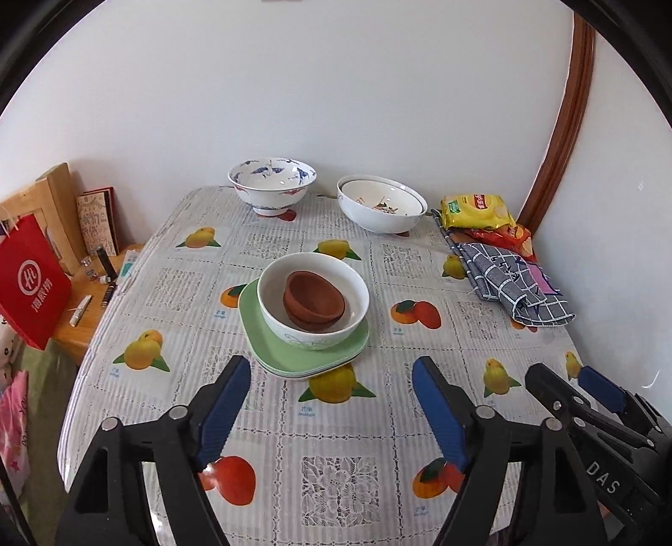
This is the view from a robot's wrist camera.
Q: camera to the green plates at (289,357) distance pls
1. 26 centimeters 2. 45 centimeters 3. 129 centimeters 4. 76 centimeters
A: 1
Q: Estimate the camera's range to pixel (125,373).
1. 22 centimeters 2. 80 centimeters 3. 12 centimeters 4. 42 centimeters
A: 1
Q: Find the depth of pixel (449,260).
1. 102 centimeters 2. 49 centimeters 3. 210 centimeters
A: 2
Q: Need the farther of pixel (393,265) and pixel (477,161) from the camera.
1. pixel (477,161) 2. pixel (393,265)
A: 1
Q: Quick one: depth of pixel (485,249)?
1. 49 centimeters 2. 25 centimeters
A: 1
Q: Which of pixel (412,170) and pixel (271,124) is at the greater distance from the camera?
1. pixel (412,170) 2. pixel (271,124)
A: 1
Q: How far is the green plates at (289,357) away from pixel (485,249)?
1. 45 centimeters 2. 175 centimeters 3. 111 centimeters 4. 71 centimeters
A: 1
